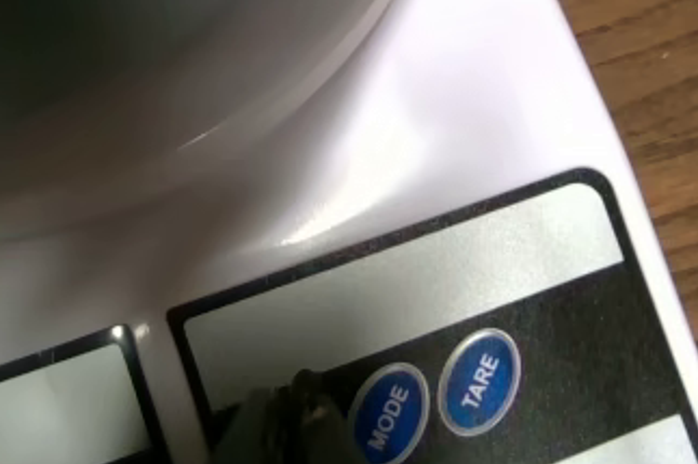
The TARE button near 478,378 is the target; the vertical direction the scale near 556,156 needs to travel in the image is down.
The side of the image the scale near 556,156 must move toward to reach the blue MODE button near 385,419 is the left.
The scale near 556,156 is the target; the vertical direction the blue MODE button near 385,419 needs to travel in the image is up.
